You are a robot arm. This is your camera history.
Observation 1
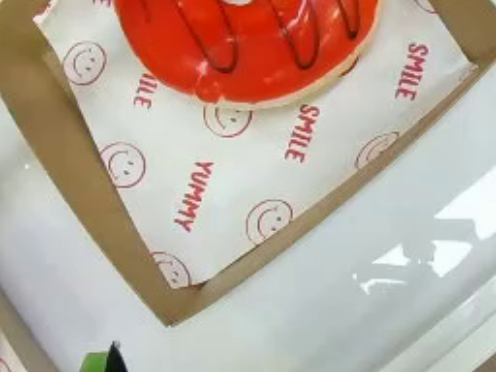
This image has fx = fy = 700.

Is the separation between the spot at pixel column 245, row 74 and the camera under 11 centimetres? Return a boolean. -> false
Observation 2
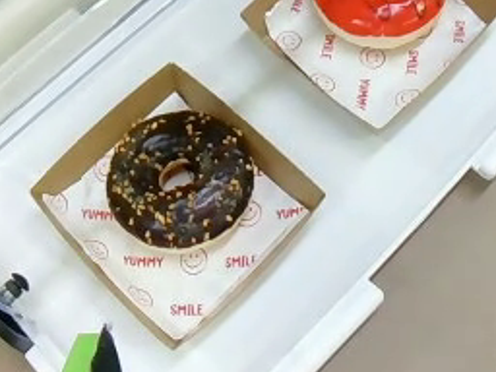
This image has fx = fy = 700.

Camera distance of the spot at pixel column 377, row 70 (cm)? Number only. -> 48
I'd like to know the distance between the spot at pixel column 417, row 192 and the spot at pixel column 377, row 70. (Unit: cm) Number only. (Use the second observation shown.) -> 9
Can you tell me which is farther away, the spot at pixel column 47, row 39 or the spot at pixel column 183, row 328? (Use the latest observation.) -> spot at pixel column 183, row 328
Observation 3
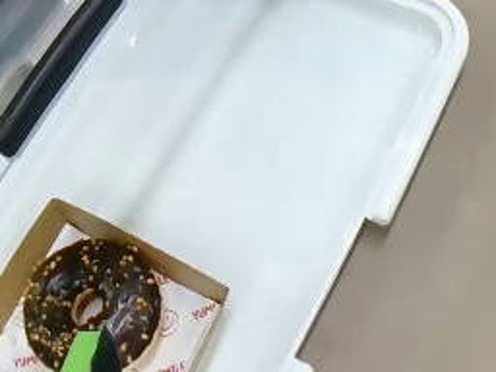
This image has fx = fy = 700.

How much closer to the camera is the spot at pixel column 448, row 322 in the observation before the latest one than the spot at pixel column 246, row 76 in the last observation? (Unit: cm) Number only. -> 10
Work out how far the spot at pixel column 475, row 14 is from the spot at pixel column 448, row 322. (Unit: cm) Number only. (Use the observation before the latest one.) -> 23
